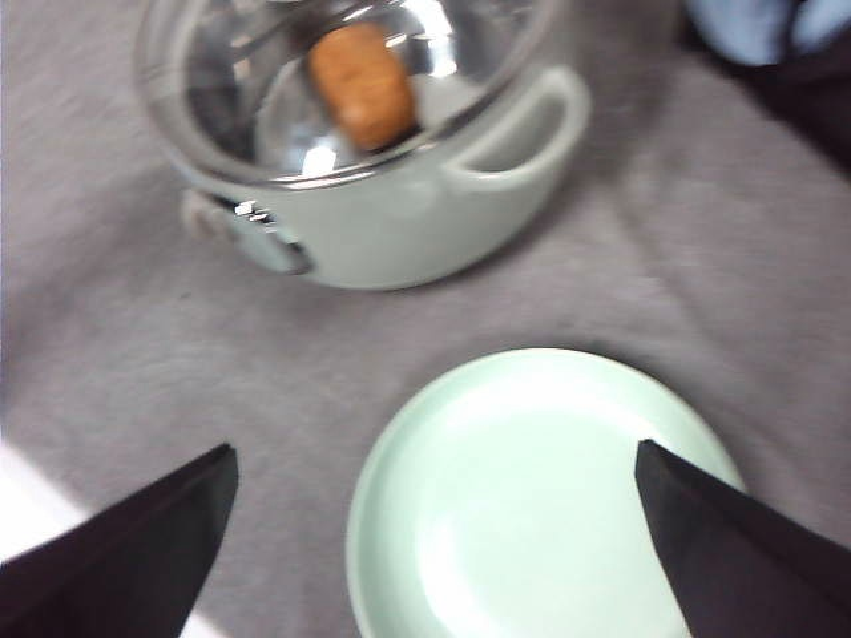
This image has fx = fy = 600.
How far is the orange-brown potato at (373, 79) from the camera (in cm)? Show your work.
Real size ≈ 5.0 cm
Edge pixels: (328, 105), (401, 64)
Apparent size = √((401 − 328)² + (105 − 64)²) = 84 px
Distance = focal length × real size / apparent size = 600 × 5.0 / 84 = 35.7 cm
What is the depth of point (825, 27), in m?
0.369
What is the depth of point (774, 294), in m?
0.344
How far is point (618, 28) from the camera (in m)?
0.439
